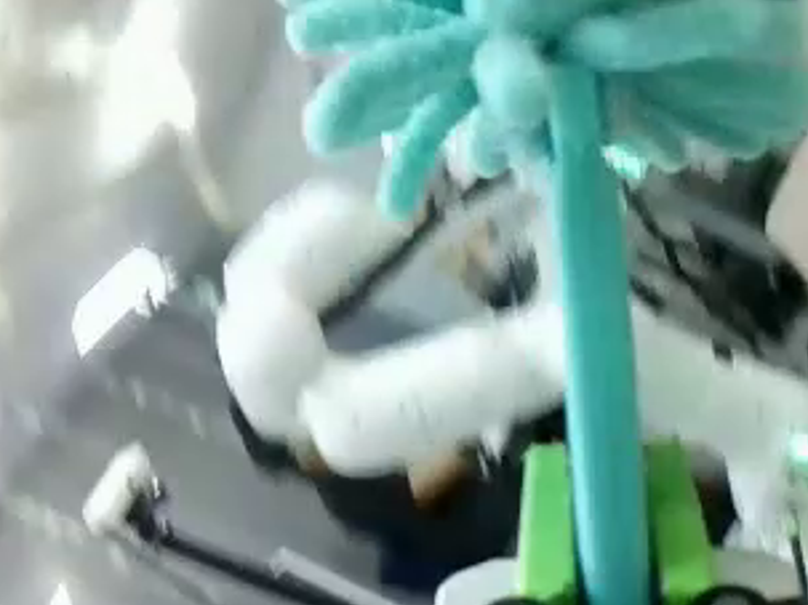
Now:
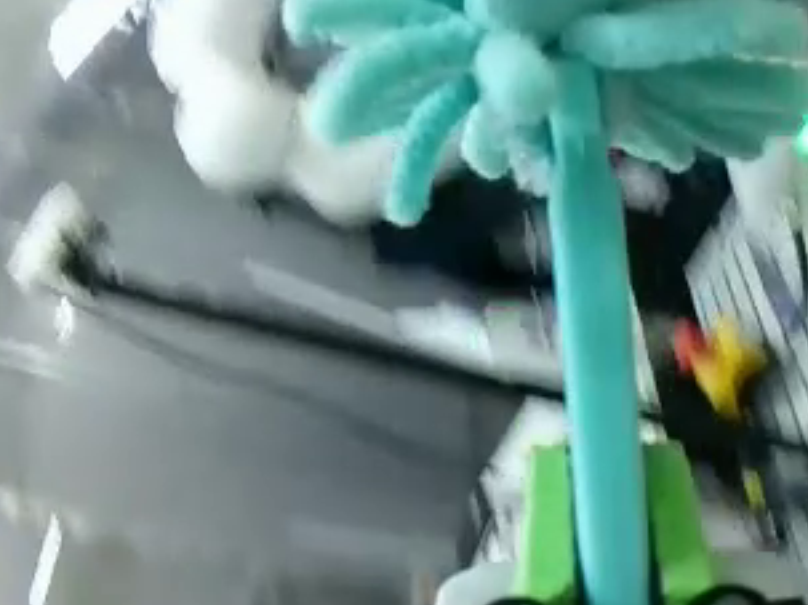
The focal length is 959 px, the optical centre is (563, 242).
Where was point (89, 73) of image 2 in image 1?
[107, 353]
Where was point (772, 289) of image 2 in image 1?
hidden
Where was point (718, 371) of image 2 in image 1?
out of view
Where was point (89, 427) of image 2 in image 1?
out of view
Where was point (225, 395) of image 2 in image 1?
out of view
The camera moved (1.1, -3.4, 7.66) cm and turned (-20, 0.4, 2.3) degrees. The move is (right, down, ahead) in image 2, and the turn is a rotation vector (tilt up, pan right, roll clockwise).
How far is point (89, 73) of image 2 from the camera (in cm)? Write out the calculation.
Same point in image 1: (107, 353)
Lens distortion: too large to triangulate
Depth ≈ 424.9 cm
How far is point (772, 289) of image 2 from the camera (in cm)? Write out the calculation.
Same point in image 1: hidden, so can't triangulate
Depth ≈ 106.9 cm
